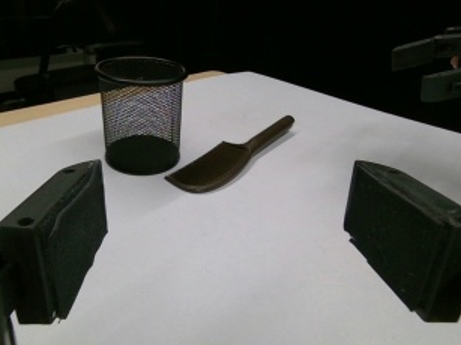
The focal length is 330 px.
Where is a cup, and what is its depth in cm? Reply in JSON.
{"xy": [135, 134], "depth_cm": 31.2}
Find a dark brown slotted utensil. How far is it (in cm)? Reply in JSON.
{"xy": [209, 173], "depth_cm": 34.3}
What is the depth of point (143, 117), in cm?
30.4
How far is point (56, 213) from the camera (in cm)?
7.7
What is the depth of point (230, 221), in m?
0.290
